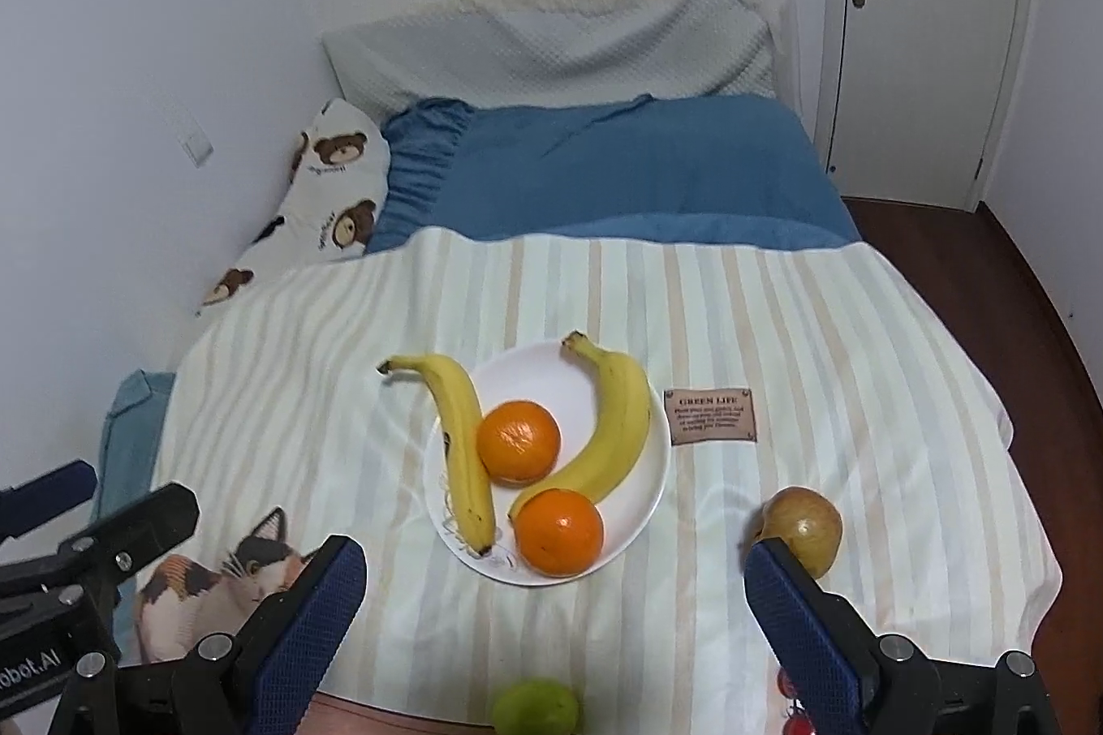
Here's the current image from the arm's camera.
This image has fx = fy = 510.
**If this photo were printed on thin paper, held up to a light and viewed from the back, on which side would the brown round fruit seen at (802, 519) be: left or right?
(1) right
(2) left**
2

**Which side of the brown round fruit seen at (802, 519) is the midpoint between the orange seen at (558, 526) and the brown round fruit seen at (802, 519), left or right?
(1) left
(2) right**
1

